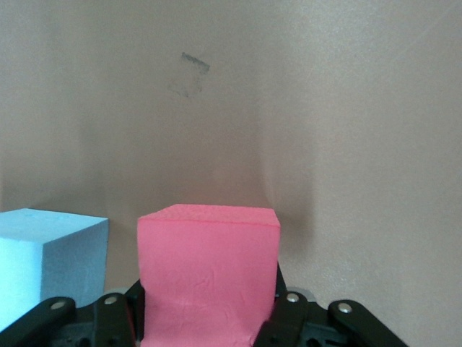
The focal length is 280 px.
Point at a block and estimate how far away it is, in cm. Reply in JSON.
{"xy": [207, 258], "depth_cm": 11.4}
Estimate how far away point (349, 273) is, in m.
0.165
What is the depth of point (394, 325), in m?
0.162
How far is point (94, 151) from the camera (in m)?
0.184
